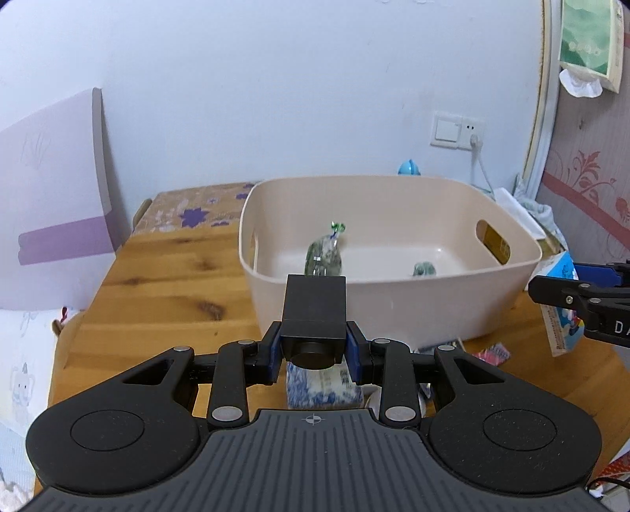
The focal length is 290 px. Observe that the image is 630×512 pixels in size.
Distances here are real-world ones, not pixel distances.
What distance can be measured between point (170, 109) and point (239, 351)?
2.066 ft

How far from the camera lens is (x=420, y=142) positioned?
66.8 cm

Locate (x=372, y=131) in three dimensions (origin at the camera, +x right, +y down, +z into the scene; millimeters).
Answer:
(136, -300, 637)

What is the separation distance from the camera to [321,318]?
0.447 ft

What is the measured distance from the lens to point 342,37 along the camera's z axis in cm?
49.7

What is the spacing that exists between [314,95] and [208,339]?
0.532 meters

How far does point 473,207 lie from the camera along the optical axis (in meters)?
0.358

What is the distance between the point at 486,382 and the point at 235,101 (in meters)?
0.644

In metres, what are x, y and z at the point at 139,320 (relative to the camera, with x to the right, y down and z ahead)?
(-0.216, 0.076, 0.313)

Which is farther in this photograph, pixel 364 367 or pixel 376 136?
pixel 376 136

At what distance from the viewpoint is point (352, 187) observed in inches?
14.67

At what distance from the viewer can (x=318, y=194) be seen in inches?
14.60

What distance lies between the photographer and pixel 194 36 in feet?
1.451

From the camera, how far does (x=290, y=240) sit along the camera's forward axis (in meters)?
0.402

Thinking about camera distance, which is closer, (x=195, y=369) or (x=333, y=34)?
(x=195, y=369)

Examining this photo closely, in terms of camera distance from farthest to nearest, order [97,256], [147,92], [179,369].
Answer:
[97,256] → [147,92] → [179,369]

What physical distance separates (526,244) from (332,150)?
495 mm

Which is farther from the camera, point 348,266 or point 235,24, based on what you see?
point 235,24

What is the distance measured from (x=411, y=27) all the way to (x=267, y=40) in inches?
12.92

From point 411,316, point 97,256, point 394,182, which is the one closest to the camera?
point 411,316

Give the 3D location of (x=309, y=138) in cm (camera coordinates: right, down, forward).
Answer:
(-1.1, -27.2, 62.6)

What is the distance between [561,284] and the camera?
0.127 meters

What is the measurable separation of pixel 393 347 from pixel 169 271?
14.88 inches
